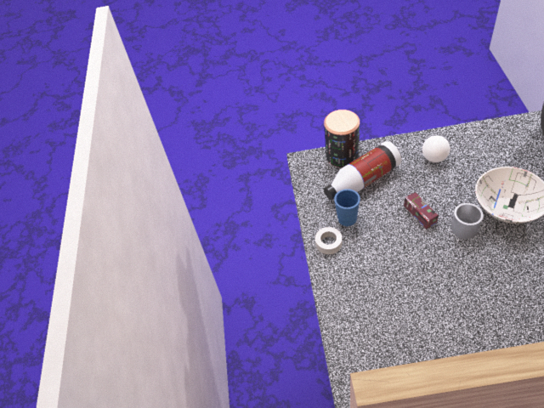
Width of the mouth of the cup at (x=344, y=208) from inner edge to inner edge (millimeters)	44
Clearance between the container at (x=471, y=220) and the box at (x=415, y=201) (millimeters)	27
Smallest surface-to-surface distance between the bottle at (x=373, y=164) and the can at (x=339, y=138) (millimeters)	17
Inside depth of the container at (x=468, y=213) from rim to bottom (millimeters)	44
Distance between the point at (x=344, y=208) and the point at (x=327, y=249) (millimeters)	86
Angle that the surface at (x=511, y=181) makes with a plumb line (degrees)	38
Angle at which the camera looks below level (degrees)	51
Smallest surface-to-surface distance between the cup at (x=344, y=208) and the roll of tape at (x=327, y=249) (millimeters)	24
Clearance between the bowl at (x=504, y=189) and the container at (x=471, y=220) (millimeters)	6
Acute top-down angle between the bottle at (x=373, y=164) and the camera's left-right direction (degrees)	35
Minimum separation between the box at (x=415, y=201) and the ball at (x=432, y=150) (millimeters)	100
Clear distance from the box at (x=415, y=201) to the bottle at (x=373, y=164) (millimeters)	76
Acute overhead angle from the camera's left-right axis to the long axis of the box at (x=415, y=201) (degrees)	61
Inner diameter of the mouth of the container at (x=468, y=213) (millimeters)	45
